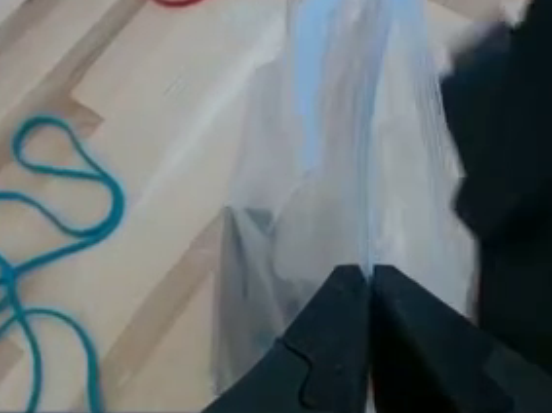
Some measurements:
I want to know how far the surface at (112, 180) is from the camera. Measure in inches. Roughly 11.2 in
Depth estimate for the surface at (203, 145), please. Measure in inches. Roughly 11.3 in
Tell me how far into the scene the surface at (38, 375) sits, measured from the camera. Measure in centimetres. Roughly 24.7 cm
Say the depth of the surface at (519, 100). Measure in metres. Roughly 0.107 m
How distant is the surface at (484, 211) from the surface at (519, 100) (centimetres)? Roughly 2.0 cm
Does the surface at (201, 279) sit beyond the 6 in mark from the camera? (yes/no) Yes
